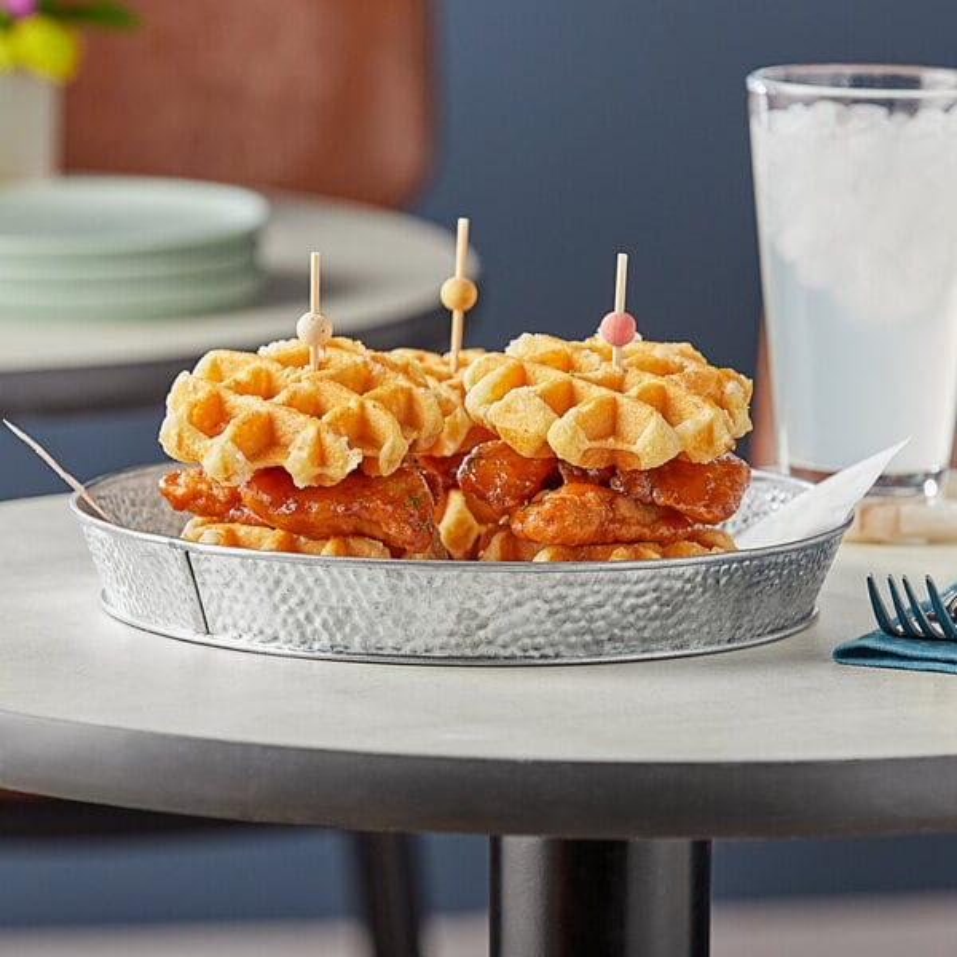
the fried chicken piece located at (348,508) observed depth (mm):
1125
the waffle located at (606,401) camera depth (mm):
1132
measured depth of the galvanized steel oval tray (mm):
1088
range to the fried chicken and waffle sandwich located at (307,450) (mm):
1112
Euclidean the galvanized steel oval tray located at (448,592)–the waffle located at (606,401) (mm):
93
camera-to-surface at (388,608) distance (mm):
1095
